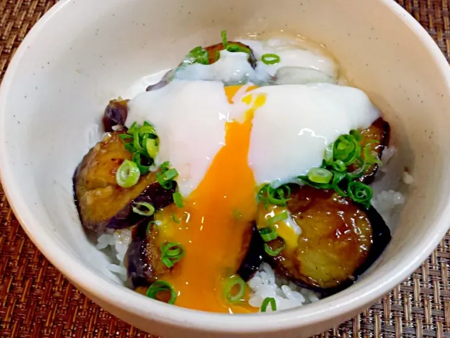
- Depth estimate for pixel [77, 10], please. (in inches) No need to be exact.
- About 9 inches.
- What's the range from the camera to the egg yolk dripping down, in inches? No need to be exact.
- About 8 inches.
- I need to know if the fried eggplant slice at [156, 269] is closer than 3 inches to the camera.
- Nope.
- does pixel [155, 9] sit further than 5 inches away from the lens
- Yep.
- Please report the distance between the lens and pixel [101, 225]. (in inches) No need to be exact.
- About 8 inches.
